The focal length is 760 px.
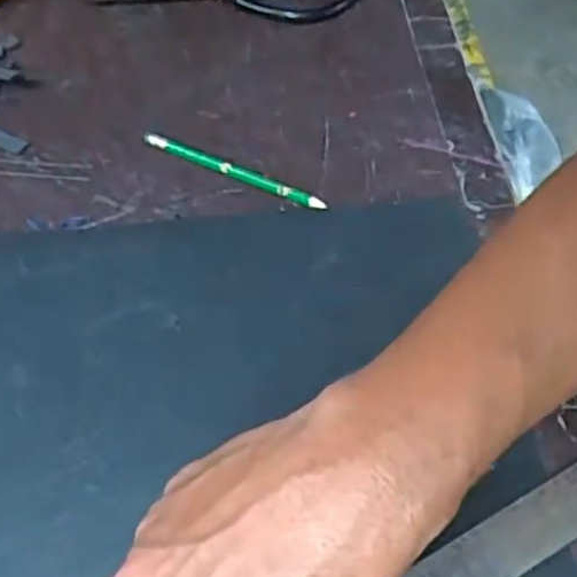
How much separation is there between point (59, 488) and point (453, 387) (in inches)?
8.82

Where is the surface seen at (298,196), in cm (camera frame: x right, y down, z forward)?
(0.7, -6.0, 49.5)

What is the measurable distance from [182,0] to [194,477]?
46.4cm

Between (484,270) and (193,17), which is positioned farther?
(193,17)

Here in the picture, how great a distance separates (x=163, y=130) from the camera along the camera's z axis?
535 millimetres

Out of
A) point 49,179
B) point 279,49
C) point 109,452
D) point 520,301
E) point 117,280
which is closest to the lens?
point 520,301

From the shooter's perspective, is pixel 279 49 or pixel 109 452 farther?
pixel 279 49

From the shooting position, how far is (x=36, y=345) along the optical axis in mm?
434

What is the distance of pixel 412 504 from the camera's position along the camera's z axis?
9.54 inches

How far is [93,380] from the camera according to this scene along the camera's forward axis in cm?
42.6

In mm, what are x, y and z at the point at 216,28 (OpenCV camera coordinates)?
(-58, -210, 600)

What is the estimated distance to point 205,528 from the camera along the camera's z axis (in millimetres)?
254

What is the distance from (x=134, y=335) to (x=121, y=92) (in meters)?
0.210

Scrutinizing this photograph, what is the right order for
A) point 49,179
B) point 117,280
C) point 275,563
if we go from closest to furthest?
point 275,563
point 117,280
point 49,179

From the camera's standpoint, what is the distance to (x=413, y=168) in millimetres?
513

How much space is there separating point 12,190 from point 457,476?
0.375m

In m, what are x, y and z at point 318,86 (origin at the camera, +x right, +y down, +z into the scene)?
(0.022, -0.149, 0.554)

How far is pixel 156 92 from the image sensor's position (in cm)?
55.6

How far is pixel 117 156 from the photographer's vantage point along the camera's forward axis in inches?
20.62

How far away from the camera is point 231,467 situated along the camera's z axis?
0.269 meters

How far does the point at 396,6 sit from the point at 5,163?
0.334 meters

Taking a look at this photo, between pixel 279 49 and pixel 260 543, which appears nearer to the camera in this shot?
pixel 260 543

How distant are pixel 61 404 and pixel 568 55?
1687mm
